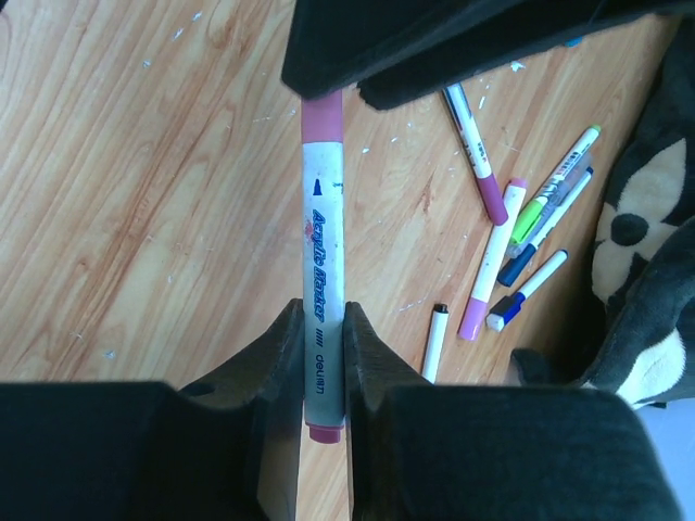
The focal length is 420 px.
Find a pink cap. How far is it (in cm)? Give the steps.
Pixel: (474, 317)
Opposite edges: (467, 338), (479, 300)
Size in pixels = √((479 - 467)² + (338 - 300)²) = 40 px
True size ≈ 2.9 cm
Distance = focal length × true size / size in pixels = 420 × 2.9 / 40 = 30.4 cm
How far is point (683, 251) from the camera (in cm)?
30.4
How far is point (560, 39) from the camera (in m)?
0.11
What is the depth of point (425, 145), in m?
0.25
